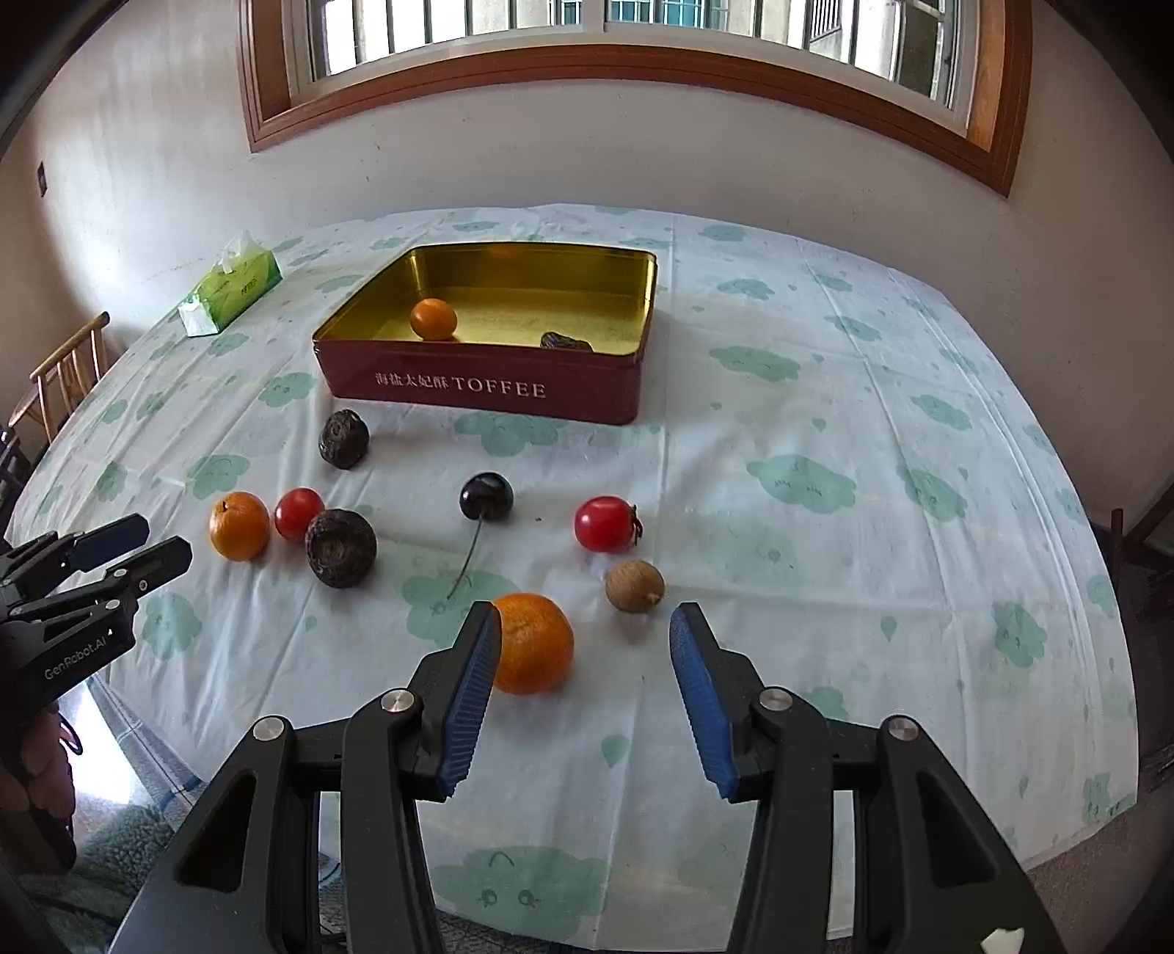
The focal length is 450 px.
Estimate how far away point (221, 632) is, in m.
0.183
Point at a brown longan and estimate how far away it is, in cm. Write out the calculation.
Position in the image: (634, 585)
Opposite edges: (604, 586), (665, 586)
Apparent span = 665 − 604 = 61 px
Real span ≈ 2.6 cm
Distance = focal length × real span ÷ apparent span = 450 × 2.6 ÷ 61 = 19.2 cm
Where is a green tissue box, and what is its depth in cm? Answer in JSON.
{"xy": [229, 293], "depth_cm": 39.0}
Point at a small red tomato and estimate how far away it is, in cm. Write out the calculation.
Position in the image: (604, 523)
Opposite edges: (573, 524), (641, 524)
Apparent span = 641 − 573 = 68 px
Real span ≈ 3.2 cm
Distance = focal length × real span ÷ apparent span = 450 × 3.2 ÷ 68 = 21.2 cm
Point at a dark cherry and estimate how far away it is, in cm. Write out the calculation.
Position in the image: (485, 495)
Opposite edges: (459, 497), (513, 497)
Apparent span = 513 − 459 = 54 px
Real span ≈ 2.8 cm
Distance = focal length × real span ÷ apparent span = 450 × 2.8 ÷ 54 = 23.3 cm
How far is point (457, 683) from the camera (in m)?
0.082
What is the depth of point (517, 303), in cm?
37.9
